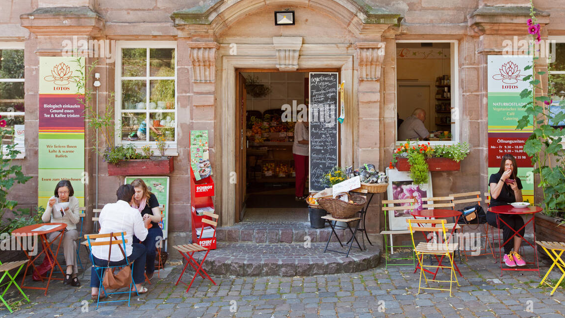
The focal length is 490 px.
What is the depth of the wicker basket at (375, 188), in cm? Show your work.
Edges: (360, 187), (387, 187)
Actual span ≈ 35.9 cm
Apparent span = 387 - 360 = 27 px
Distance from the camera = focal length * actual span / apparent span = 490 * 35.9 / 27 = 651.5 cm
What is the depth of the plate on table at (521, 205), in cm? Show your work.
Edges: (511, 205), (530, 204)
Actual span ≈ 23.7 cm
Apparent span = sqrt((530 - 511)^2 + (205 - 204)^2) = 19 px
Distance from the camera = focal length * actual span / apparent span = 490 * 23.7 / 19 = 611.2 cm
